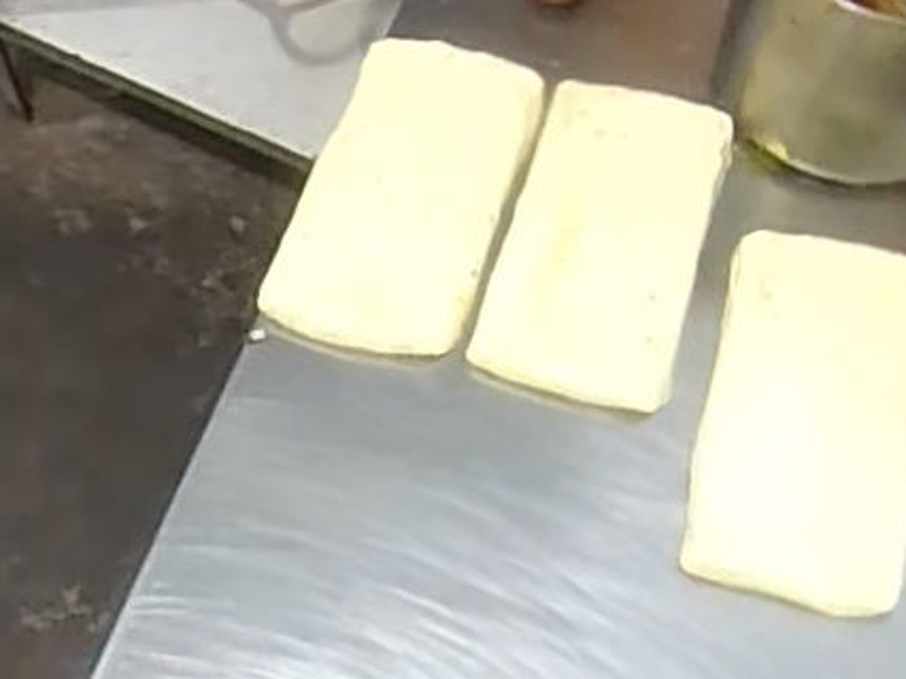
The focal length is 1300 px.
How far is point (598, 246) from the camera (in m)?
0.604
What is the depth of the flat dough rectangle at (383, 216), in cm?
62.2
